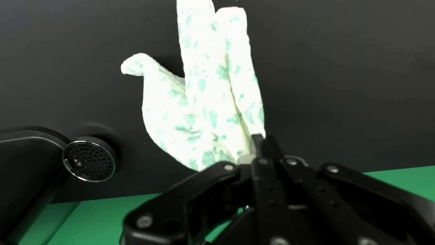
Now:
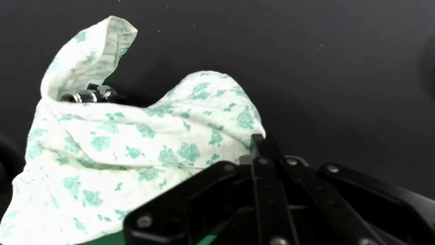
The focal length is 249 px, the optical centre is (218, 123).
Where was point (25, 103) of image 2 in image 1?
[124, 91]
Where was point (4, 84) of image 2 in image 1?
[105, 78]
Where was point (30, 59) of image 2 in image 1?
[125, 51]
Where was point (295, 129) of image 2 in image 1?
[368, 68]
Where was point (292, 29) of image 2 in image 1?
out of view
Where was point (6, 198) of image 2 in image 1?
[117, 176]
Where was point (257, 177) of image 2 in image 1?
on the gripper
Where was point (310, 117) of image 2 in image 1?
[383, 53]
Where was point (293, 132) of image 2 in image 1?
[366, 71]
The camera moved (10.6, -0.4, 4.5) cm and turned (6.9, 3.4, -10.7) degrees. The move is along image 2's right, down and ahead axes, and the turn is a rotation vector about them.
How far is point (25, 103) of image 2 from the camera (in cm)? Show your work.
In image 1: (124, 91)
Lens distortion: small
Corrected for the turn = (124, 91) rotated by (-6.9, -3.4, 10.7) degrees = (113, 102)
Disparity in x = 113 - 25 = 88 px
Pixels from centre = 113 - 218 = -105 px
Depth = (focal length * move right - pixels from centre * move ahead) / disparity = (249 * 10.6 - (-105) * 4.5) / 88 = (2639.4 - (-472.5)) / 88 = 3111.9 / 88 = 35.4 cm
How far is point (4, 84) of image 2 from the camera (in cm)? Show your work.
In image 1: (105, 78)
Lens distortion: small
Corrected for the turn = (105, 78) rotated by (-6.9, -3.4, 10.7) degrees = (97, 86)
Disparity in x = 97 - 4 = 93 px
Pixels from centre = 97 - 218 = -121 px
Depth = (focal length * move right - pixels from centre * move ahead) / disparity = (249 * 10.6 - (-121) * 4.5) / 93 = (2639.4 - (-544.5)) / 93 = 3183.9 / 93 = 34.2 cm
